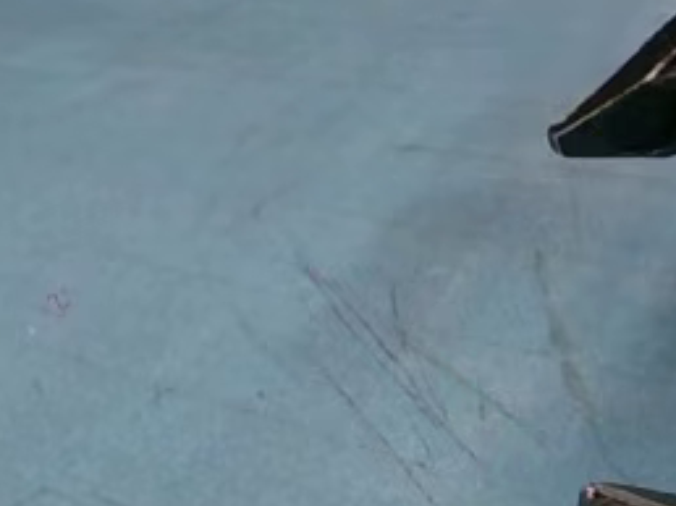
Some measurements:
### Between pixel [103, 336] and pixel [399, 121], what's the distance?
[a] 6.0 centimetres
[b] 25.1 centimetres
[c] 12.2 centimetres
c

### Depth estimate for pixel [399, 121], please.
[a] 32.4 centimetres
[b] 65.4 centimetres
a

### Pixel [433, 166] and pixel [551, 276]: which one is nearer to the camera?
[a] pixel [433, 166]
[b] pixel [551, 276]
b

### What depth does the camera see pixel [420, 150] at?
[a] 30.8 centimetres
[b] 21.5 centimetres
a

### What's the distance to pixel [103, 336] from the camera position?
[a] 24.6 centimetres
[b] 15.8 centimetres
a

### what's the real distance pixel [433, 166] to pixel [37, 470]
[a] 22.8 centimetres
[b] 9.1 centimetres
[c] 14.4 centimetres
c

